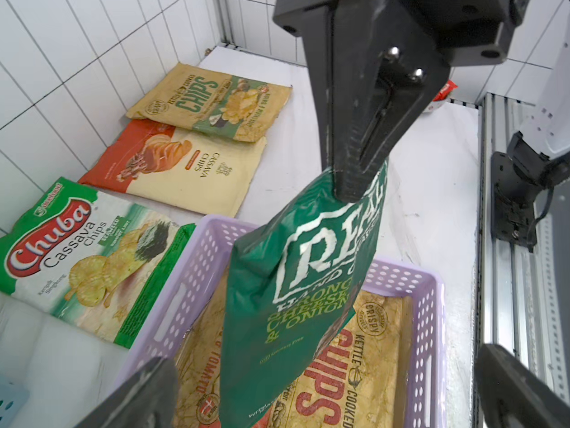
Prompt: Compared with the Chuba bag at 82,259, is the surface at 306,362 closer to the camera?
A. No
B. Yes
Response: B

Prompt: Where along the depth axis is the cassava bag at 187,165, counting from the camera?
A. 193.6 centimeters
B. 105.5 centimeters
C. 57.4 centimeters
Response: C

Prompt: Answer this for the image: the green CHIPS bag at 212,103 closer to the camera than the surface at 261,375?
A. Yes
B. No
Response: B

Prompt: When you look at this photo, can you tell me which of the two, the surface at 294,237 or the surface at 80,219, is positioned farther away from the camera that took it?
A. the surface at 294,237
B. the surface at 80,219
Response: B

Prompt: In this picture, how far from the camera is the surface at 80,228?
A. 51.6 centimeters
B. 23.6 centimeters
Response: A

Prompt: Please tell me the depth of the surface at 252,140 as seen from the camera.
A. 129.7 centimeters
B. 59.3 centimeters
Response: B

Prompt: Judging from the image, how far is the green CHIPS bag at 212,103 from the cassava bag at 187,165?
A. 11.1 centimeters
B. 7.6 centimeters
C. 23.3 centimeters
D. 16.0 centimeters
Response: D

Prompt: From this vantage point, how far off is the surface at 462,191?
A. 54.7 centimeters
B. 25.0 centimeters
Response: A

